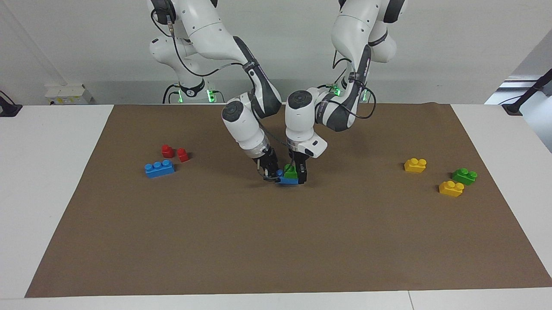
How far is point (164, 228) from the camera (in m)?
0.890
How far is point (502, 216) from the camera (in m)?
0.942
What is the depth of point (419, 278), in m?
0.811
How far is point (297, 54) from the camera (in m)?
1.756
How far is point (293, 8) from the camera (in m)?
1.503
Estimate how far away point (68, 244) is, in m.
0.854
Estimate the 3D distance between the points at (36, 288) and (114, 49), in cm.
141.2
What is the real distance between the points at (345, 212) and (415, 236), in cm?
24.1
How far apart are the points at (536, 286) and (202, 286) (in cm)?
101.9
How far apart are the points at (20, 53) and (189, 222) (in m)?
1.716
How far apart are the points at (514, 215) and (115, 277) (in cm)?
135.0
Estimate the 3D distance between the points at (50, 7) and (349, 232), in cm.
188.7
